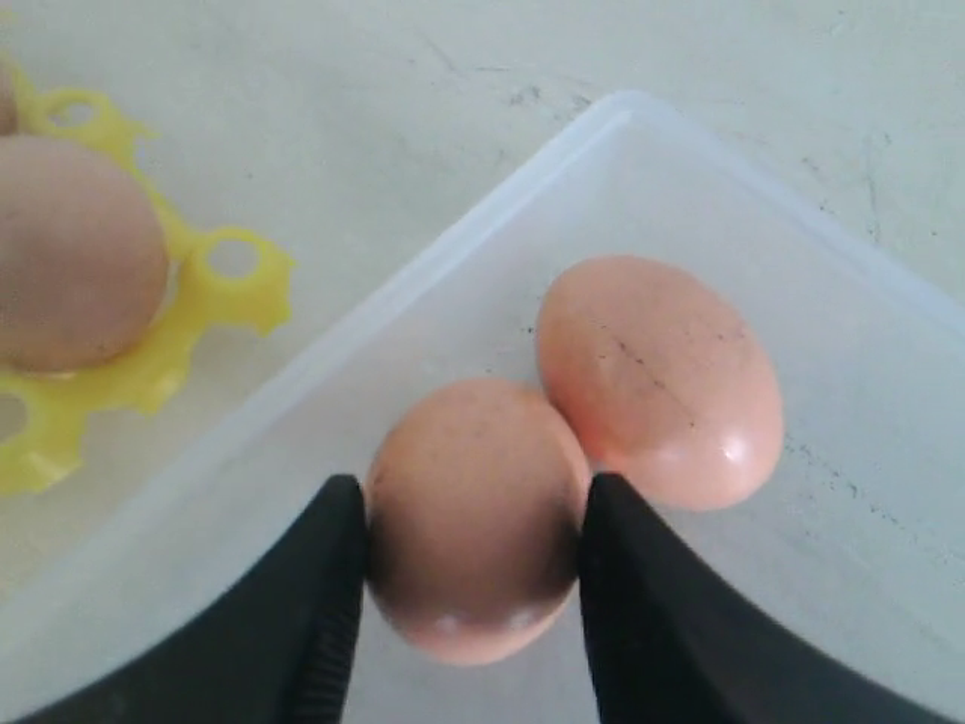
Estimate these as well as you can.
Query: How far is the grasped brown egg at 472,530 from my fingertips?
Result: Estimated at 0.7 inches.
